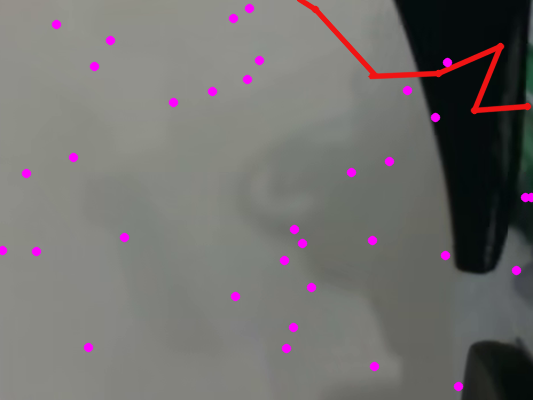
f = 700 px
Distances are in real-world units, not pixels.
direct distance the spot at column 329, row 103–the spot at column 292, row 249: 0.076 m
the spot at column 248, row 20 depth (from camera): 0.375 m
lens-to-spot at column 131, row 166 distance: 0.357 m
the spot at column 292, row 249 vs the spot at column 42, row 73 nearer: The spot at column 292, row 249
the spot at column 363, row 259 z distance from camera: 0.318 m
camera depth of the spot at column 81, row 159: 0.363 m
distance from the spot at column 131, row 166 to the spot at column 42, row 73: 0.080 m
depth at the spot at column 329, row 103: 0.349 m
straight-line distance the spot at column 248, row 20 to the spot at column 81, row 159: 0.114 m
